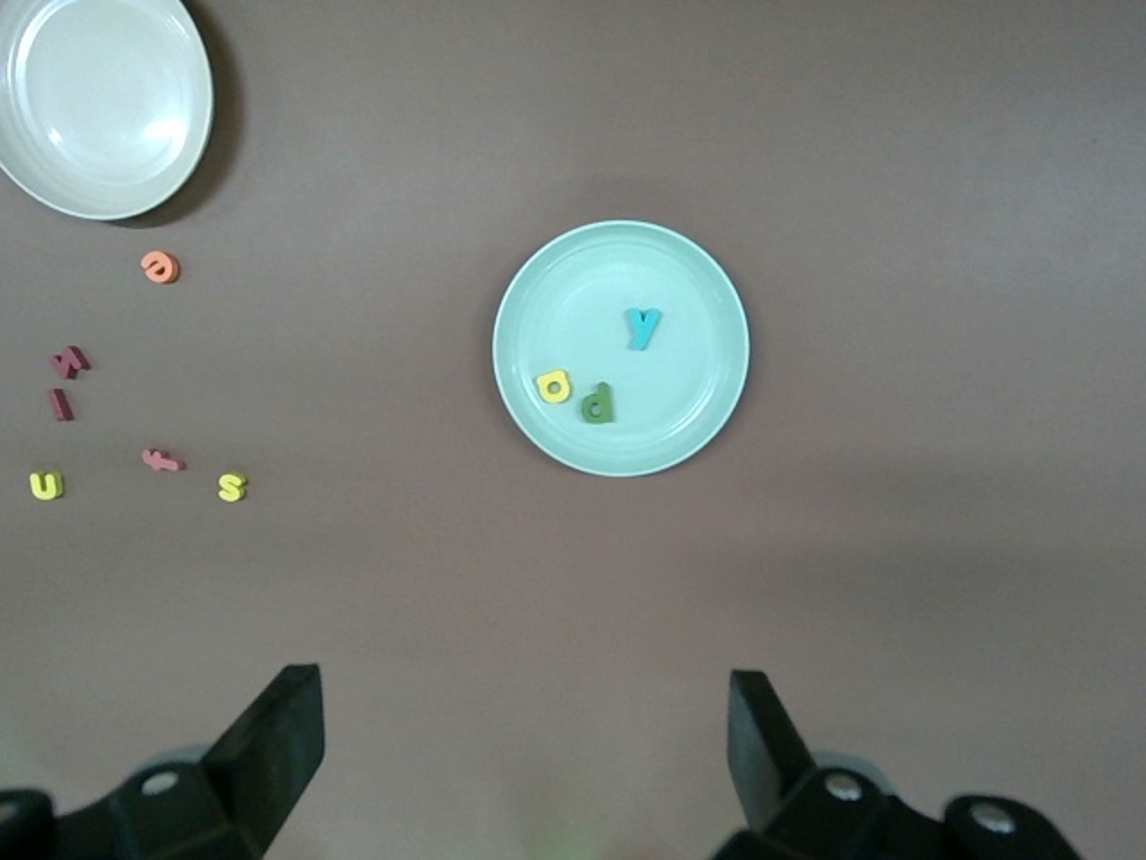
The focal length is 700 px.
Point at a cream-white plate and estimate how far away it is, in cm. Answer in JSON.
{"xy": [104, 88], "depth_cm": 55.1}
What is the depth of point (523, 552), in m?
0.606
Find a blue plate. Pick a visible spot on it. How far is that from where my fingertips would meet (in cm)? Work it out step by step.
Where the fingertips would meet: at (531, 685), depth ≈ 16.4 cm
Blue plate: at (622, 326), depth ≈ 55.7 cm
Ahead = object depth - fingertip depth = 55.7 - 16.4 = 39.3 cm
Right of the fingertips ≈ 4.7 cm
Down from the fingertips ≈ -14.5 cm
Distance = sqrt(ahead^2 + right^2 + down^2) = sqrt(39.3^2 + 4.7^2 + (-14.5)^2) = 42.2 cm
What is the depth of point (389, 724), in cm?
65.3
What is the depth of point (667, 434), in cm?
56.7
